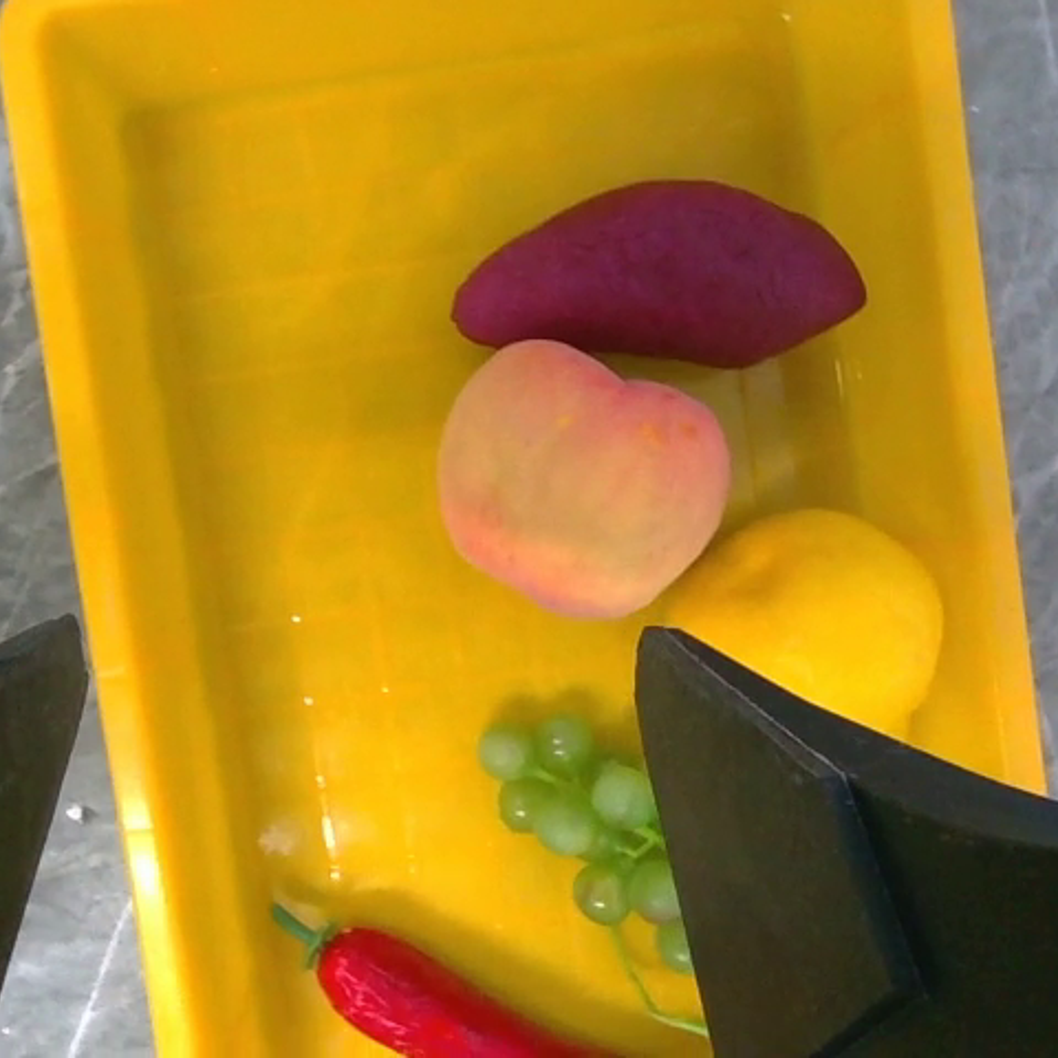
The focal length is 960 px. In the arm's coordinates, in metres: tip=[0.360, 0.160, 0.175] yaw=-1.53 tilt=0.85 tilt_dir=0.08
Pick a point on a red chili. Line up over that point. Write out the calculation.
Red chili: at (395, 990)
Spot straight below the gripper: (406, 574)
Offset right in the image: about -0.002 m
Offset up in the image: about -0.125 m
Image right, in the arm's axes = (cos(yaw), sin(yaw)) = (cos(-1.53), sin(-1.53)) = (0.041, -0.999)
Image up, in the arm's axes = (-sin(yaw), cos(yaw)) = (0.999, 0.041)
Move = offset right * image right + offset up * image up = -0.002 * (0.041, -0.999) + (-0.125) * (0.999, 0.041) = (-0.125, -0.003) m
New position = tip + move = (0.360, 0.160) + (-0.125, -0.003) = (0.235, 0.157) m
Length of the move = sqrt((-0.125)^2 + (-0.003)^2) = 0.125 m
Lined up already (within 0.02 m)? 0.125 >= 0.02, so no
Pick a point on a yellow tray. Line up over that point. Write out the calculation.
Yellow tray: at (285, 153)
Spot straight below the gripper: (406, 574)
Offset right in the image: about -0.038 m
Offset up in the image: about 0.137 m
Image right, in the arm's axes = (cos(yaw), sin(yaw)) = (cos(-1.53), sin(-1.53)) = (0.041, -0.999)
Image up, in the arm's axes = (-sin(yaw), cos(yaw)) = (0.999, 0.041)
Move = offset right * image right + offset up * image up = -0.038 * (0.041, -0.999) + 0.137 * (0.999, 0.041) = (0.135, 0.044) m
New position = tip + move = (0.360, 0.160) + (0.135, 0.044) = (0.495, 0.204) m
Length of the move = sqrt(0.135^2 + 0.044^2) = 0.142 m
Lined up already (within 0.02 m)? 0.142 >= 0.02, so no
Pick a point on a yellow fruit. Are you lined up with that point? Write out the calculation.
Yellow fruit: at (803, 596)
Spot straight below the gripper: (406, 574)
Offset right in the image: about 0.109 m
Offset up in the image: about -0.001 m
Image right, in the arm's axes = (cos(yaw), sin(yaw)) = (cos(-1.53), sin(-1.53)) = (0.041, -0.999)
Image up, in the arm's axes = (-sin(yaw), cos(yaw)) = (0.999, 0.041)
Move = offset right * image right + offset up * image up = 0.109 * (0.041, -0.999) + (-0.001) * (0.999, 0.041) = (0.003, -0.109) m
New position = tip + move = (0.360, 0.160) + (0.003, -0.109) = (0.363, 0.051) m
Length of the move = sqrt(0.003^2 + (-0.109)^2) = 0.109 m
Lined up (within 0.02 m)? 0.109 >= 0.02, so no
